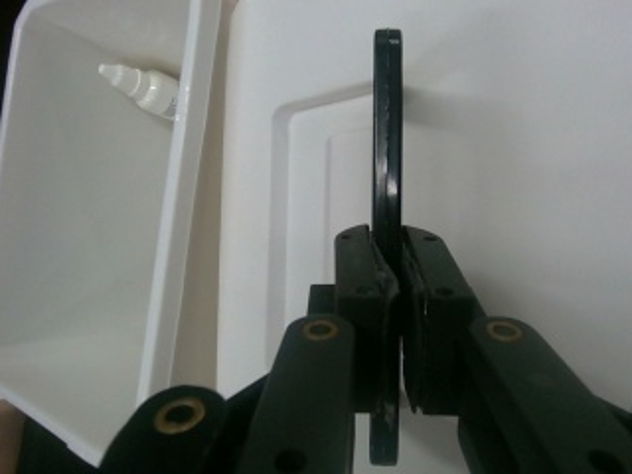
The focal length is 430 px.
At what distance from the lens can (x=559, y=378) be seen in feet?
0.20

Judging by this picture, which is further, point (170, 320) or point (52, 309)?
point (52, 309)

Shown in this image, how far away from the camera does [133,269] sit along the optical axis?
1.156ft

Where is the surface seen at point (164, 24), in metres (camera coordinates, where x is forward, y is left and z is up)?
(0.298, 0.102, 0.144)

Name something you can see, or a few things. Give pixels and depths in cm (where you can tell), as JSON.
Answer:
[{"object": "box", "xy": [79, 216], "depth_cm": 32.0}, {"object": "lid", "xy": [563, 149]}, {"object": "thin black handle", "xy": [386, 127]}]

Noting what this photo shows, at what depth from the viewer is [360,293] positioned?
0.269 ft

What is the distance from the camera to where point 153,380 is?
0.19 metres

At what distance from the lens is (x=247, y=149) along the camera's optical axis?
210 mm

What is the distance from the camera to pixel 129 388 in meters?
0.27

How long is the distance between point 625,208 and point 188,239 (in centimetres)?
19.0

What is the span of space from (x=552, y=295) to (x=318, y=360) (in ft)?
0.52

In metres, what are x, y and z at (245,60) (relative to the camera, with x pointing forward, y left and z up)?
(0.210, 0.033, 0.085)

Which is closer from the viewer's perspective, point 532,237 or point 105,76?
point 532,237

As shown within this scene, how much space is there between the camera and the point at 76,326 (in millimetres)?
324

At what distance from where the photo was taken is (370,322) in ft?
0.26

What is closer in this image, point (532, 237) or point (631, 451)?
point (631, 451)

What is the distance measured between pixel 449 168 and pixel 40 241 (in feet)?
0.89

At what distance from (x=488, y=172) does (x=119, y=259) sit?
0.28 metres
